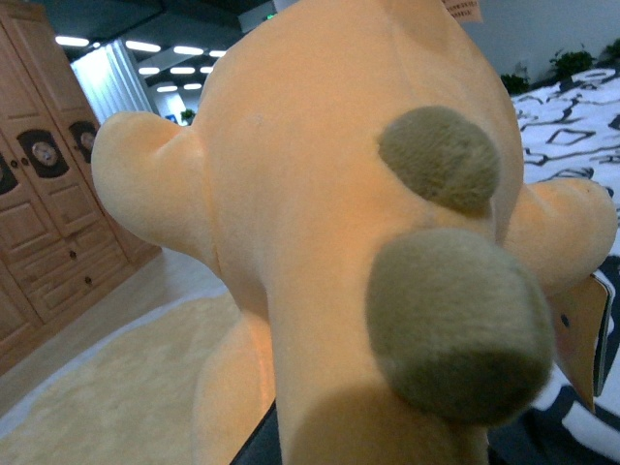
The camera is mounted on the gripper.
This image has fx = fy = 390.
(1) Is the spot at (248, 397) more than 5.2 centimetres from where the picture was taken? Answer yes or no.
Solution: Yes
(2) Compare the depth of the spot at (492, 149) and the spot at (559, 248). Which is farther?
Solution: The spot at (559, 248)
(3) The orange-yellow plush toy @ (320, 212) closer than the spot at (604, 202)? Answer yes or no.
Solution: Yes
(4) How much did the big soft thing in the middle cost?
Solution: I can't tell its price from this photo.
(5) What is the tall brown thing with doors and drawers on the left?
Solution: A wooden wardrobe
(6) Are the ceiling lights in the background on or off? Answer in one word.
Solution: On
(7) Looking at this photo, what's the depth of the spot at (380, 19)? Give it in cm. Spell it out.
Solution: Ten centimetres
